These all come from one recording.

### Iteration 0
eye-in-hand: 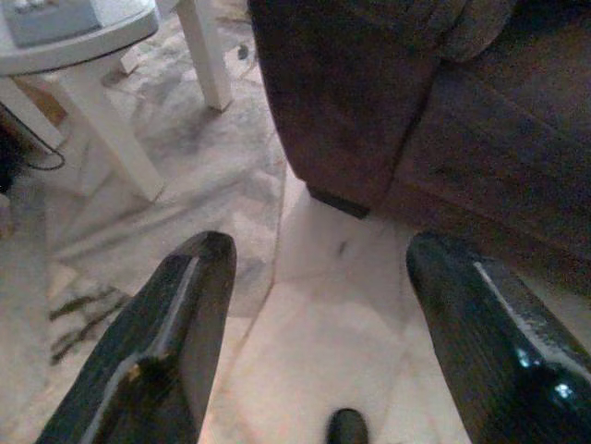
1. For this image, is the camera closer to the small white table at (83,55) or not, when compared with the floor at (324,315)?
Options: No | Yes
Yes
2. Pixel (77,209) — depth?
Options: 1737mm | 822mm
822mm
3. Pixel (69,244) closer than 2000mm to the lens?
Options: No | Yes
Yes
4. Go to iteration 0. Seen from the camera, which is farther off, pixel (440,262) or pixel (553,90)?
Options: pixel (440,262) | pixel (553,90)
pixel (553,90)
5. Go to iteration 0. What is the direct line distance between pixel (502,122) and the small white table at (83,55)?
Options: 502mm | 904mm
502mm

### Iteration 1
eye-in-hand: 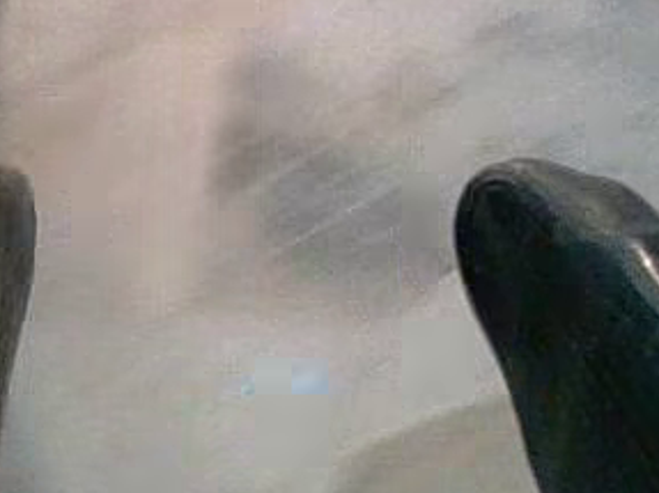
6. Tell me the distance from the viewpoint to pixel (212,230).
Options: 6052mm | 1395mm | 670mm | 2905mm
670mm
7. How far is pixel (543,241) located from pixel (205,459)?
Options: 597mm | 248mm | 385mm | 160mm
597mm
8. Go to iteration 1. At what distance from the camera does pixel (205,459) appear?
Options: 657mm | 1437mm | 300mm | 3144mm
657mm
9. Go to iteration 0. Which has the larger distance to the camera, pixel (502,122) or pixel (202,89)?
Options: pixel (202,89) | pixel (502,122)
pixel (202,89)
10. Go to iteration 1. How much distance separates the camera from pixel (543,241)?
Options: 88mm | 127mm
88mm
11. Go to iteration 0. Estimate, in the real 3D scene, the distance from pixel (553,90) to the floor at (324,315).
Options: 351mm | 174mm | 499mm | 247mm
499mm
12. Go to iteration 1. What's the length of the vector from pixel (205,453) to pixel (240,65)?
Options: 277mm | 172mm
277mm
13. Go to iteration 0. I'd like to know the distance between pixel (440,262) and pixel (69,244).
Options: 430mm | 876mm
876mm
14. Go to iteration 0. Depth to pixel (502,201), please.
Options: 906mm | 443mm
443mm
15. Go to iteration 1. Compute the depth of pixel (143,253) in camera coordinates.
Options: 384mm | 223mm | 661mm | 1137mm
661mm
